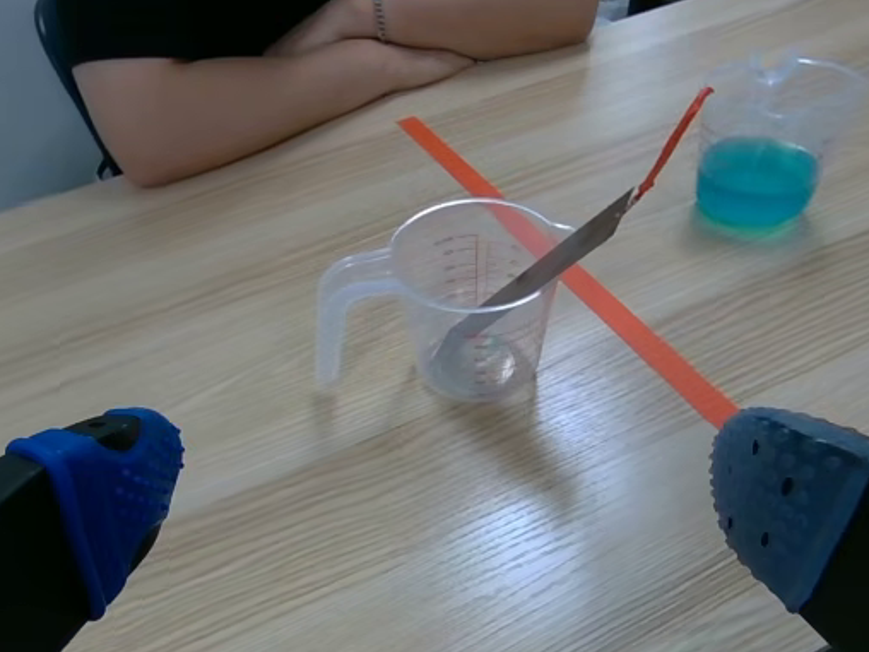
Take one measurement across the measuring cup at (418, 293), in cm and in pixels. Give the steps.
Physical size ≈ 12.0 cm
Edge pixels: (320, 283), (550, 307)
Size in the image = √((550 − 320)² + (307 − 283)²) = 231 px
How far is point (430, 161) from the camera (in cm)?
56.5
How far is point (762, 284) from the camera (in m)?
0.433
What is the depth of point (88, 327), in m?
0.476
